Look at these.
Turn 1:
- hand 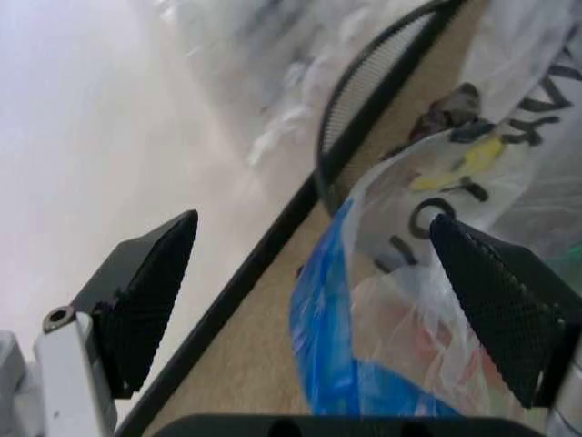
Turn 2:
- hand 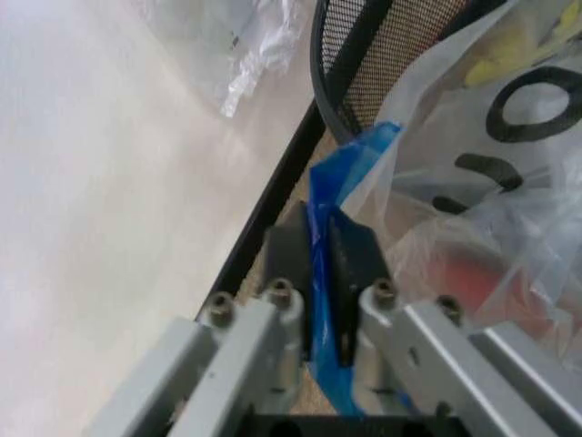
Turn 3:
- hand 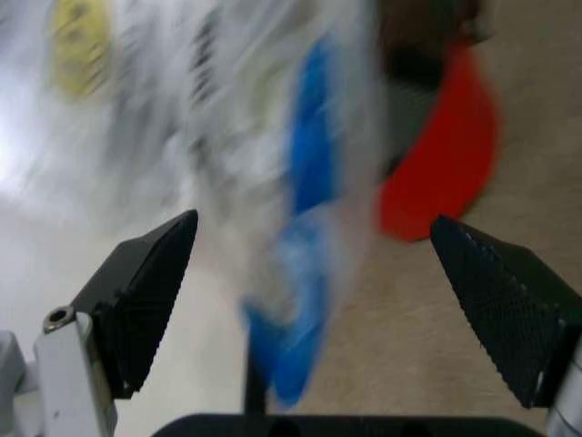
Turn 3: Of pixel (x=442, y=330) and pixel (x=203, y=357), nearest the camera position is pixel (x=442, y=330).
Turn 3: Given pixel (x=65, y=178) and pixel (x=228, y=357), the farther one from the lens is pixel (x=228, y=357).
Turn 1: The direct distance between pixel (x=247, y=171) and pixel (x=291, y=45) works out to 172 mm.
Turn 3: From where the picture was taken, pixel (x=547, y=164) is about 284 mm away.
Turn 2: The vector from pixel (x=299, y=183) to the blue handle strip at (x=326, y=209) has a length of 380 mm.
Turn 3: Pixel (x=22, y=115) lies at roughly 313 mm from the camera.
